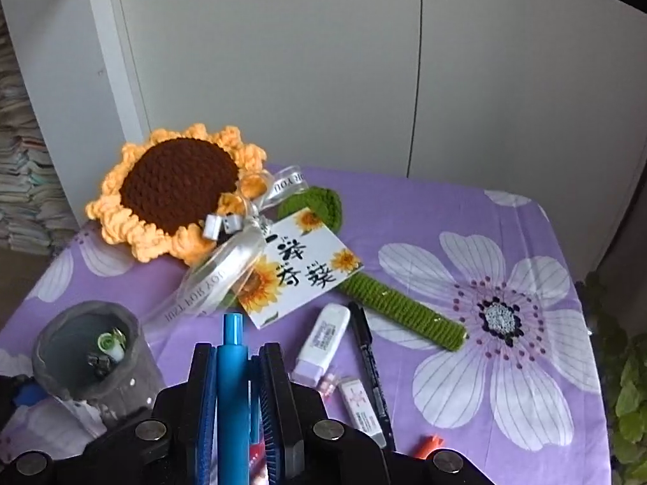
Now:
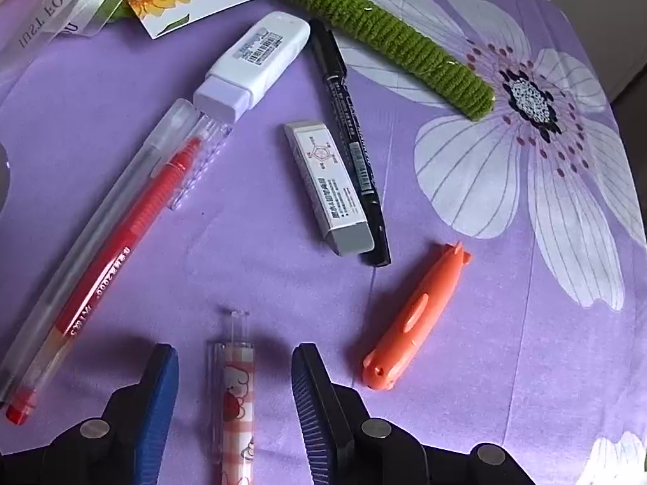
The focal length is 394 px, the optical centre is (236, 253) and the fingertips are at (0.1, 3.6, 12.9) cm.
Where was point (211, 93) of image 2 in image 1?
[299, 371]
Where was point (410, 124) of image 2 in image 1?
[411, 366]
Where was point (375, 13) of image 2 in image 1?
[388, 295]
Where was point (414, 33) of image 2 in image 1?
[413, 304]
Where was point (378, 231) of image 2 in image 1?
[389, 437]
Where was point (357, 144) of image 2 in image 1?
[377, 389]
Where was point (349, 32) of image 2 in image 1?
[373, 308]
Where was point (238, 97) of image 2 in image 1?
[315, 373]
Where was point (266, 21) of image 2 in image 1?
[325, 315]
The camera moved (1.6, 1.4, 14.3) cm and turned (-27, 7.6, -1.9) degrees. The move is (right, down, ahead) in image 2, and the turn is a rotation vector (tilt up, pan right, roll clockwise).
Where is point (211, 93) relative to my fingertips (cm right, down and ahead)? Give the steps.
Same point in image 1: (299, 371)
Lens distortion: too large to triangulate
Depth ~ 14.9 cm
Right of the camera ~ -1.0 cm
Down from the camera ~ -6.4 cm
From the fingertips = (right, down, depth) - fingertips = (-1.0, -6.4, 14.9) - (0.1, 3.6, 12.9) = (-1.1, -10.0, 2.0) cm
Between the fingers? no
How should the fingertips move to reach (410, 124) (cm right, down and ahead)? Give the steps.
Same point in image 1: (411, 366)
Lens distortion: too large to triangulate
Depth ~ 17.0 cm
Right of the camera ~ 8.4 cm
Down from the camera ~ -6.2 cm
From the fingertips = (right, down, depth) - fingertips = (8.4, -6.2, 17.0) - (0.1, 3.6, 12.9) = (8.3, -9.8, 4.1) cm
Between the fingers? no
